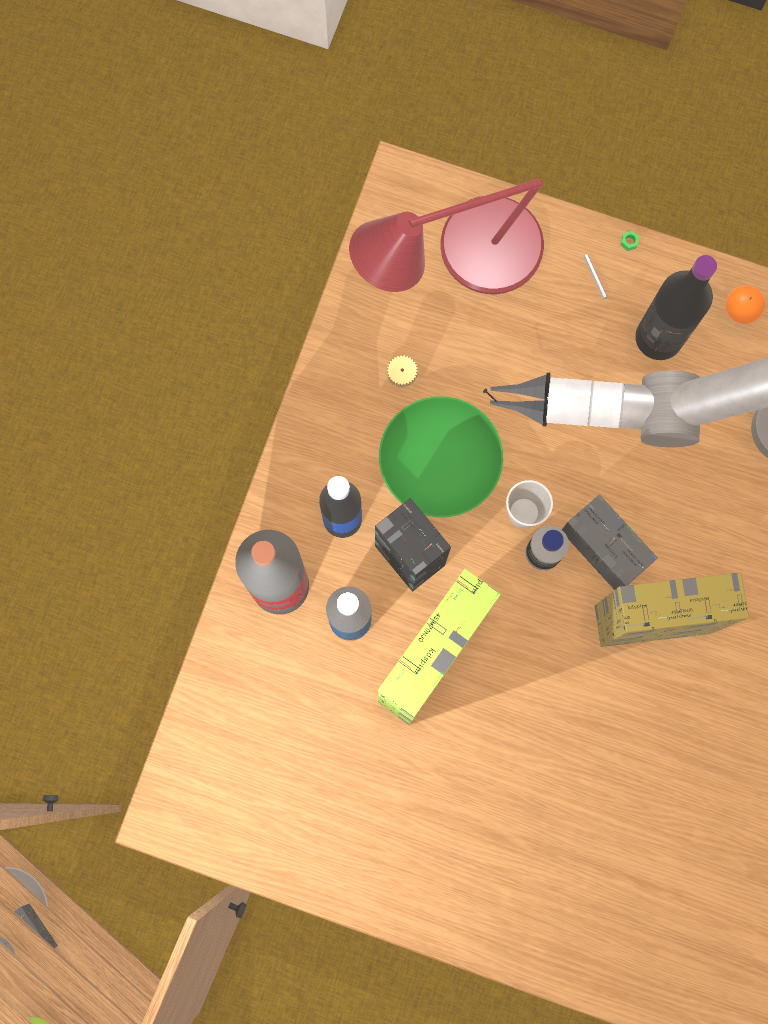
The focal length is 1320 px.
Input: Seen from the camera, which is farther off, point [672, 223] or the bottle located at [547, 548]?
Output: Probably point [672, 223].
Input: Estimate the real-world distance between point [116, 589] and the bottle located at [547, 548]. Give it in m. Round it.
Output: ~1.3m
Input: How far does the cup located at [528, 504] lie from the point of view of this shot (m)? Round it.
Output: Maybe 2.0m.
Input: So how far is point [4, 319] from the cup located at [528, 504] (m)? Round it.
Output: Close to 1.5m.
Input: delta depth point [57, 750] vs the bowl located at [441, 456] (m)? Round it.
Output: Point [57, 750] is farther by 0.8m.
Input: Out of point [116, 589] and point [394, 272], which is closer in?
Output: Point [394, 272], by the look of it.
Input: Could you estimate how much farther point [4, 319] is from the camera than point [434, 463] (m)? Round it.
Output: Around 0.9m, I think.
